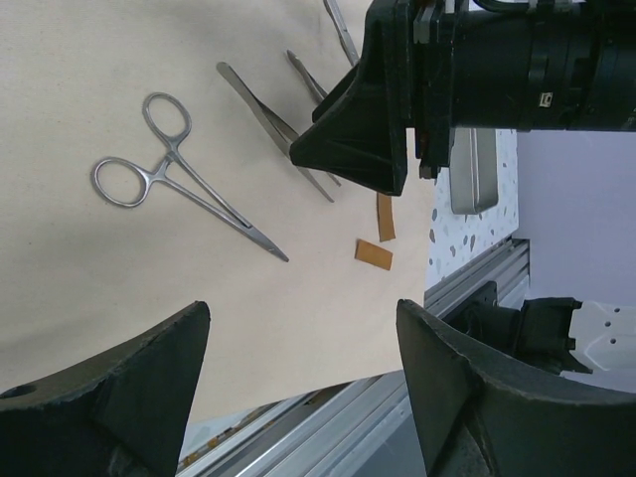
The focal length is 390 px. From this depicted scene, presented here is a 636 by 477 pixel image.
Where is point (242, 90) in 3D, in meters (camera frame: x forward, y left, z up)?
(0.253, 0.054, 0.099)

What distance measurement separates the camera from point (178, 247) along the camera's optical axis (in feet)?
0.747

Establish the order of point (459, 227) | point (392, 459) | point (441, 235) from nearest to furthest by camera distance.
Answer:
point (392, 459) → point (441, 235) → point (459, 227)

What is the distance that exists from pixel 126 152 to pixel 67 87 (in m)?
0.038

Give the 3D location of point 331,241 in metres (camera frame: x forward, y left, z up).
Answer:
(0.326, -0.006, 0.000)

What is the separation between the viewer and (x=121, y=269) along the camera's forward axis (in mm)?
205

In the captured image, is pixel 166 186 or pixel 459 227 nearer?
pixel 166 186

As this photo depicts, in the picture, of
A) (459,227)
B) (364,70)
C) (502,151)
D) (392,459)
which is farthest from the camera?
(502,151)

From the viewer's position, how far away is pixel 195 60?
0.748ft

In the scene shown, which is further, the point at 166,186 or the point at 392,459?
the point at 392,459

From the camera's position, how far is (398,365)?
41.3 centimetres

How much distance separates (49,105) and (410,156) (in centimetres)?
32.1

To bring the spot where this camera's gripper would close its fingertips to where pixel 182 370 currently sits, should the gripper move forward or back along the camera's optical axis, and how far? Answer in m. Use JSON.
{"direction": "back", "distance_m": 0.032}

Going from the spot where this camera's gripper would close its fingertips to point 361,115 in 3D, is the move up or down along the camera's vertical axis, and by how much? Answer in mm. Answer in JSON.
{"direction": "up", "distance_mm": 92}

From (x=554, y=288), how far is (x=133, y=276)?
768 millimetres

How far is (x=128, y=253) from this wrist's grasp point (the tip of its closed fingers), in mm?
115

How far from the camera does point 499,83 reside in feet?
0.577

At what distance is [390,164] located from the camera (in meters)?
0.223

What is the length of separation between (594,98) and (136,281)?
0.240 meters

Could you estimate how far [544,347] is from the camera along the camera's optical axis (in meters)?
0.437

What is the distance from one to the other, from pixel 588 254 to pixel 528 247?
101mm

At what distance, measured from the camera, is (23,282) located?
0.174 m

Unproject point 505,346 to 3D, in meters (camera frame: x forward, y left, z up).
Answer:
(0.485, -0.228, -0.132)

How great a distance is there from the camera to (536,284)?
2.500 feet

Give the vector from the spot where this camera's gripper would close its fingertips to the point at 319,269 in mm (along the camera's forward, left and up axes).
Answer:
(170, -4, 2)

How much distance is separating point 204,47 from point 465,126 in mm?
160
